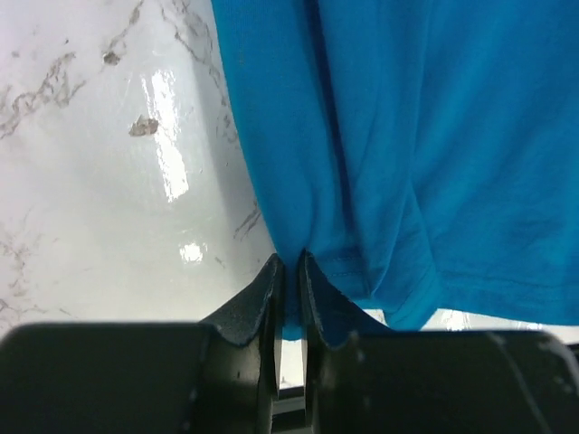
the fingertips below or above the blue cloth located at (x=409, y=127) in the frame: below
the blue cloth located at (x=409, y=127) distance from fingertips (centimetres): 7.2
